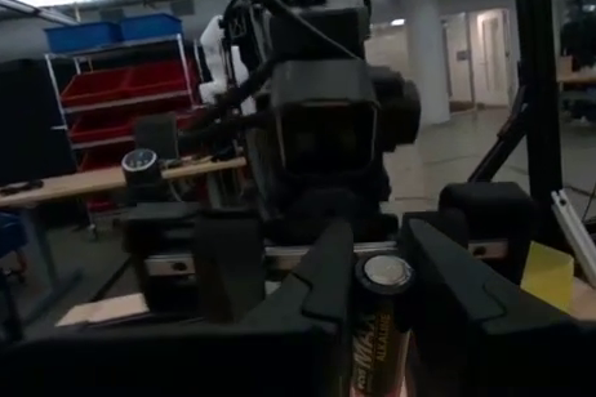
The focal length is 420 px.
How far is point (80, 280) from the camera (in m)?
3.031
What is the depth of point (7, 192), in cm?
268.3
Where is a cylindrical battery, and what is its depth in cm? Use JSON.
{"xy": [385, 272], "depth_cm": 8.7}
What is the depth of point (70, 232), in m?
4.138
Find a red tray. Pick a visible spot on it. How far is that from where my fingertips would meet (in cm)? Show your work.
Where the fingertips would meet: pixel (384, 241), depth ≈ 11.0 cm
Red tray: pixel (94, 87), depth ≈ 369.7 cm
Forward = object depth − fingertip depth = 369.7 − 11.0 = 358.7 cm
Right of the fingertips ≈ -225.0 cm
Down from the fingertips ≈ -74.9 cm
Straight-line distance = √(forward² + right² + down²) = √(358.7² + (-225.0)² + (-74.9)²) = 430.0 cm
